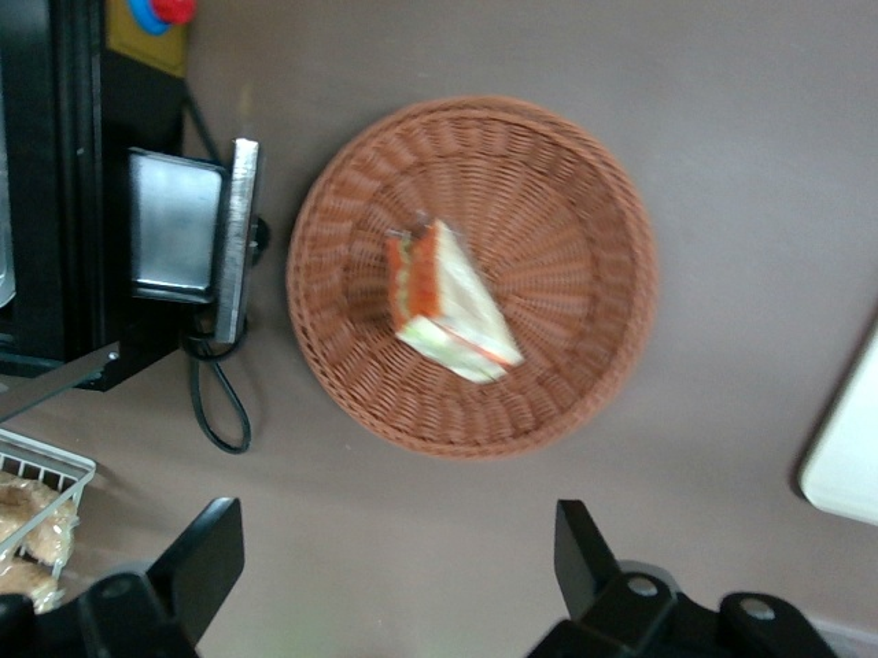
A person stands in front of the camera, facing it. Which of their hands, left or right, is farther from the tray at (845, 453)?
Right.
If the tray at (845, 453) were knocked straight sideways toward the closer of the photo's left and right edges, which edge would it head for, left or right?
Right.
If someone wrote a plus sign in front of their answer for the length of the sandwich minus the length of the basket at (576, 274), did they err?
Yes.
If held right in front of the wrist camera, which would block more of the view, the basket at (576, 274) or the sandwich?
The basket.
